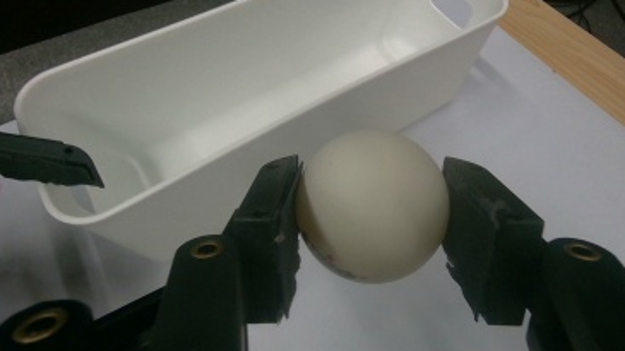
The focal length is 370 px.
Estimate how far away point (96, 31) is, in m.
1.246
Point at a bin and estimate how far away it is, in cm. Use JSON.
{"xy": [228, 72], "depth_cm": 26.5}
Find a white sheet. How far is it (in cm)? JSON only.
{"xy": [571, 160], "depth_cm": 28.8}
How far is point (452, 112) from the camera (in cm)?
30.9
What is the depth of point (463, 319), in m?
0.230
